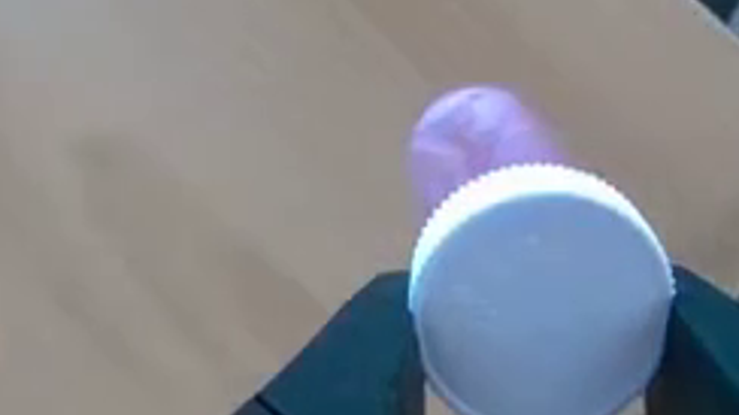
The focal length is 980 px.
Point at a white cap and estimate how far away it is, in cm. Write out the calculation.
Location: (537, 301)
Endpoints: (407, 301), (670, 301)
Size in pixels = 670 - 407 = 263 px
Physical size ≈ 2.6 cm
Depth = focal length * physical size / size in pixels = 980 * 2.6 / 263 = 9.7 cm
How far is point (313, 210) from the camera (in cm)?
23.0
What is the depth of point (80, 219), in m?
0.225
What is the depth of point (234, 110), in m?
0.230
